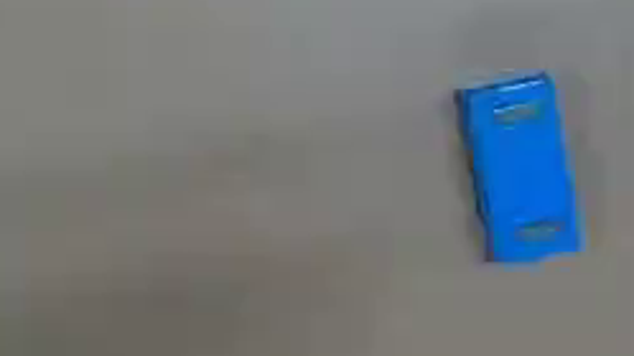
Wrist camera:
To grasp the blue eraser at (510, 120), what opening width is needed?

5.6 centimetres.

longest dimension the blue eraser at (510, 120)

10.8 centimetres.

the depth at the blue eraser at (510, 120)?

58.5 centimetres.

